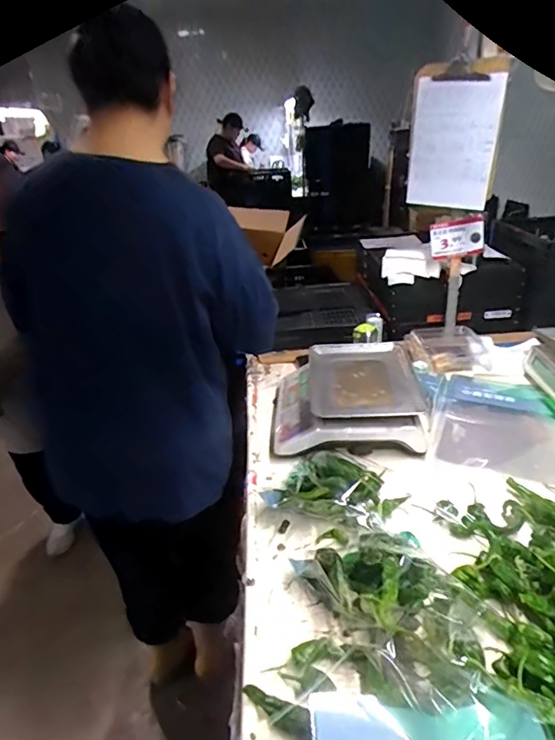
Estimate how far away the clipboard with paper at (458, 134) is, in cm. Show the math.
Opposite edges: (475, 60), (460, 210)
True span ≈ 36.5 cm
Apparent span = √((475 − 460)² + (210 − 60)²) = 151 px
Focal length ≈ 480 px
Distance = focal length × true span / apparent span = 480 × 36.5 / 151 = 116.0 cm
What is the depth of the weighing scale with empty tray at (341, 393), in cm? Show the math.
Opposite edges: (274, 406), (427, 407)
True span ≈ 35.0 cm
Apparent span = √((427 − 274)² + (407 − 406)²) = 153 px
Distance = focal length × true span / apparent span = 480 × 35.0 / 153 = 109.8 cm
